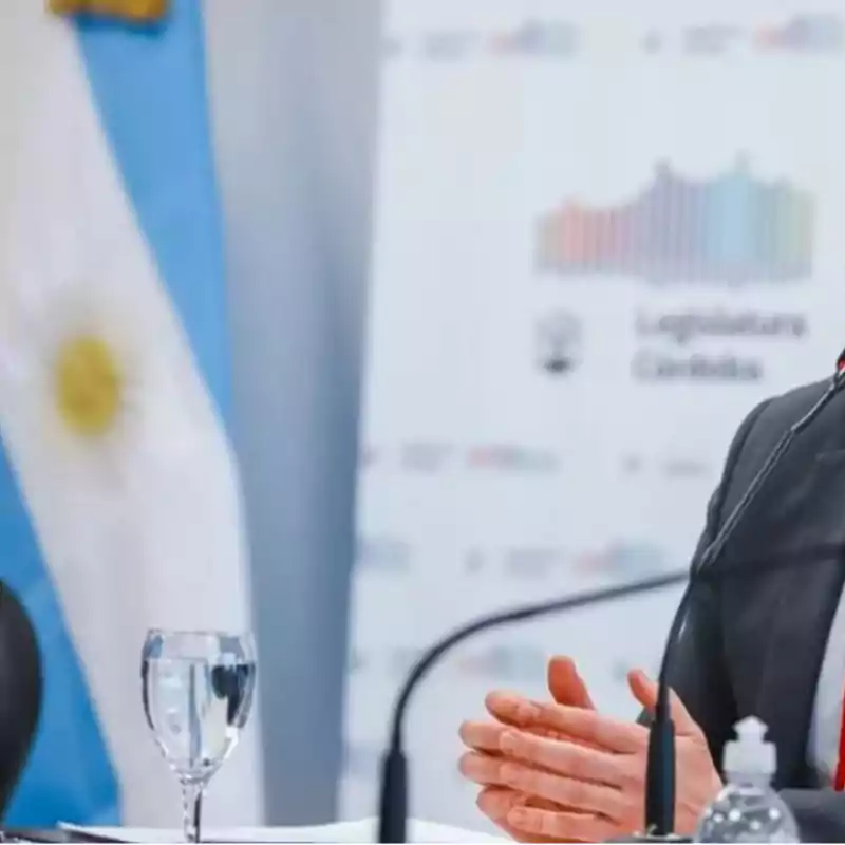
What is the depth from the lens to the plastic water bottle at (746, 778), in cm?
556.9
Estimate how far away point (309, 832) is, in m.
5.870
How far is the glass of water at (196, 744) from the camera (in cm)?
577.0
